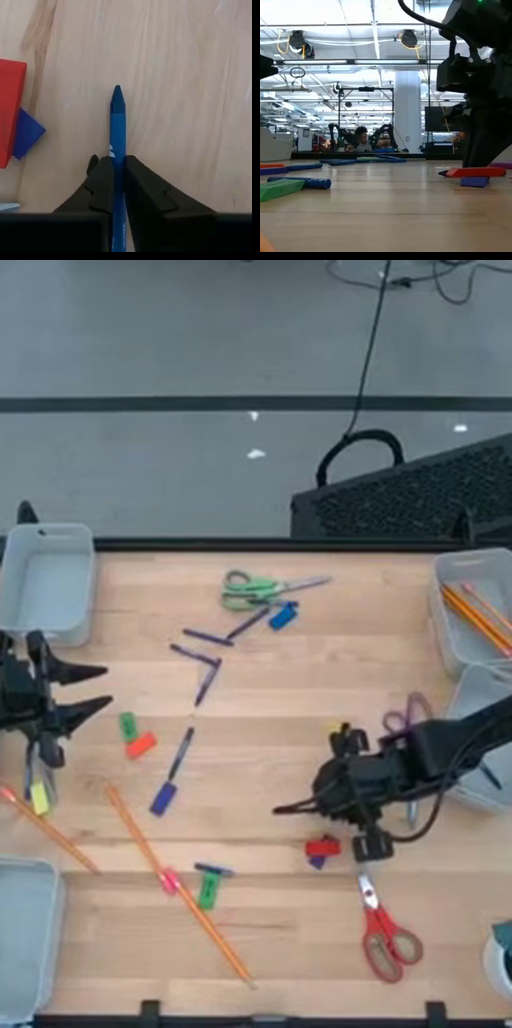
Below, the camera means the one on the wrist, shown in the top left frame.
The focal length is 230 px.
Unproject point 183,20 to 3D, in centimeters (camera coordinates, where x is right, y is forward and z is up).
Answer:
(2.6, 11.0, 4.9)

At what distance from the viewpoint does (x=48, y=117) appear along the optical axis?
3.90 inches

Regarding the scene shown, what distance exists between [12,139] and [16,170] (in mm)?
16

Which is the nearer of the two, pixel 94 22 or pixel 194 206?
pixel 194 206

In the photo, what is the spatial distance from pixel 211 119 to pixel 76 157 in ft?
0.214

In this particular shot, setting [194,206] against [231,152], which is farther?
[231,152]

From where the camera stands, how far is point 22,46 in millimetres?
98

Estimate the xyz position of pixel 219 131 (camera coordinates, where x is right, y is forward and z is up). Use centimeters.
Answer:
(4.3, 11.2, -0.2)

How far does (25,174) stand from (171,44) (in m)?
0.090

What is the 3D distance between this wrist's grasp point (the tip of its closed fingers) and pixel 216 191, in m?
0.048

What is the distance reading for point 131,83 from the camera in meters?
0.105

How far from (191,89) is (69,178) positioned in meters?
0.070

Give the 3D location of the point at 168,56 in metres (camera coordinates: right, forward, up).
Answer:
(0.019, 0.109, 0.032)

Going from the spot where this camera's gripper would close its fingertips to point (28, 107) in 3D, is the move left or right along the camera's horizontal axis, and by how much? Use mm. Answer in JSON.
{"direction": "left", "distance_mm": 40}

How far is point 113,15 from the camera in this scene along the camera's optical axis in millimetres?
105

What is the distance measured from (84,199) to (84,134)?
0.042 metres

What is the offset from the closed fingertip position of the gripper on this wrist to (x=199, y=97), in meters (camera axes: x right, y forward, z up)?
(0.038, 0.001, 0.032)

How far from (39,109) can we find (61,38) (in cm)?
3.4

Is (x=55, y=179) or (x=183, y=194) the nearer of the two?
(x=183, y=194)

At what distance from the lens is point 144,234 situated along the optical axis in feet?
0.236

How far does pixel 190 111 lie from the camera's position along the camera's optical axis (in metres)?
0.110

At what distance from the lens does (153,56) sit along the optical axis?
10.7 cm

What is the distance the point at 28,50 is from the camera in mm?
98

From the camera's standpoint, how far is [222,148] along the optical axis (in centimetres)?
11.2
